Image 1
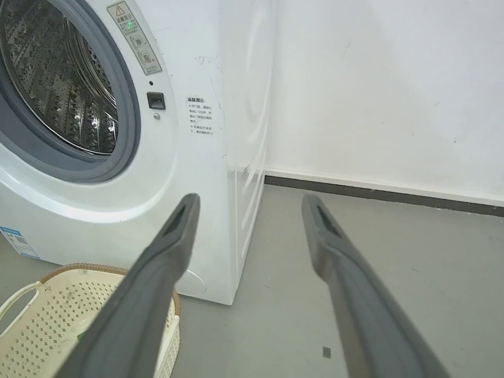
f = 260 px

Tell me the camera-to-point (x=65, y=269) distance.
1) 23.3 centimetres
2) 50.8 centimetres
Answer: 2)
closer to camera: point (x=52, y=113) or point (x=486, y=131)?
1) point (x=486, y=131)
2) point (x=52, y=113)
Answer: 2)
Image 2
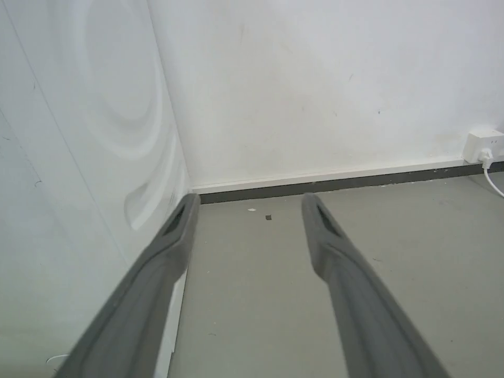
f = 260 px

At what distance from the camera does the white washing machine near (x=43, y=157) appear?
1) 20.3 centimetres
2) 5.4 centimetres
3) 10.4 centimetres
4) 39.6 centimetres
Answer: 1)
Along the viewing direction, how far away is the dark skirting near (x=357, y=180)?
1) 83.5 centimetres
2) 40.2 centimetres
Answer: 1)
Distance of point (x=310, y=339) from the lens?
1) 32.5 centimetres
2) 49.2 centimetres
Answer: 2)
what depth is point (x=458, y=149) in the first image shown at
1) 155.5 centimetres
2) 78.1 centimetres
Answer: 2)
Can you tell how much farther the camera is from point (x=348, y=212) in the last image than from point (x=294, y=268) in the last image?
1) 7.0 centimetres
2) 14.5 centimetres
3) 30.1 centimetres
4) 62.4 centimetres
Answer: 2)
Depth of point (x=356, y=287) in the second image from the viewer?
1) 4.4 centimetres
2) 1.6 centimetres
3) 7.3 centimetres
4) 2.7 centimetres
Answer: 3)
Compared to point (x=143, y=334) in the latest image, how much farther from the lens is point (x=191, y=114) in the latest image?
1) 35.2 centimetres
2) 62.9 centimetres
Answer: 2)
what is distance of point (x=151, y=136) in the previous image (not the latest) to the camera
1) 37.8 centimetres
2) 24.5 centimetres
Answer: 1)
